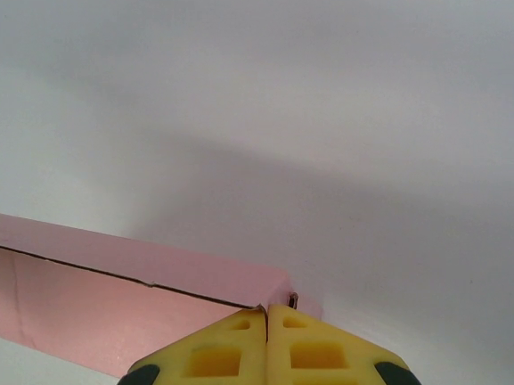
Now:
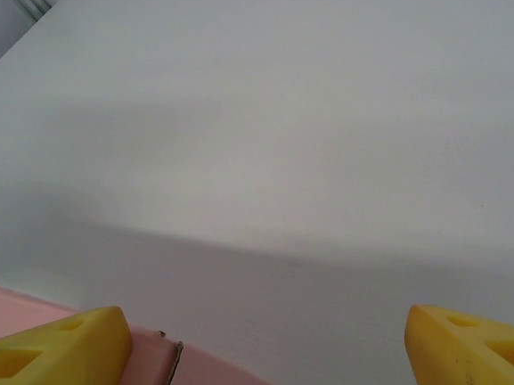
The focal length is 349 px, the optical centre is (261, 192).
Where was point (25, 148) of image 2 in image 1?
[61, 37]
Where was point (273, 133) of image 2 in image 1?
[345, 76]
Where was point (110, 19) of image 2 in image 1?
out of view
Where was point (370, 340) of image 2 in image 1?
[415, 301]
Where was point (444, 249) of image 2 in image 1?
[499, 233]
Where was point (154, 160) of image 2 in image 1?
[212, 82]
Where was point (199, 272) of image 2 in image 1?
[262, 211]
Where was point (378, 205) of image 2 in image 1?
[443, 179]
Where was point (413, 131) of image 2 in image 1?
[494, 106]
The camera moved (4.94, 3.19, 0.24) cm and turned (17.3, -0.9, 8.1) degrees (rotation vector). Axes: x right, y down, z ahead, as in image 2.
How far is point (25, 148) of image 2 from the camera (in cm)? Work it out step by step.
Same point in image 1: (61, 37)
Lens distortion: small
Without the rotation = (61, 37) rotated by (-17.3, 0.9, -8.1) degrees = (71, 178)
Parallax in x = 71 - 25 = 46 px
Pixels from centre = 71 - 261 = -190 px
Depth = (focal length * move right - pixels from centre * move ahead) / parallax = (349 * 4.94 - (-190) * 0.24) / 46 = (1724.06 - (-45.6)) / 46 = 1769.66 / 46 = 38.5 cm
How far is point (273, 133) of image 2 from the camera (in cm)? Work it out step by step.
Same point in image 1: (345, 76)
Lens distortion: small
Without the rotation = (345, 76) rotated by (-17.3, 0.9, -8.1) degrees = (337, 175)
Parallax in x = 337 - 273 = 64 px
Pixels from centre = 337 - 261 = 76 px
Depth = (focal length * move right - pixels from centre * move ahead) / parallax = (349 * 4.94 - 76 * 0.24) / 64 = (1724.06 - 18.24) / 64 = 1705.82 / 64 = 26.7 cm
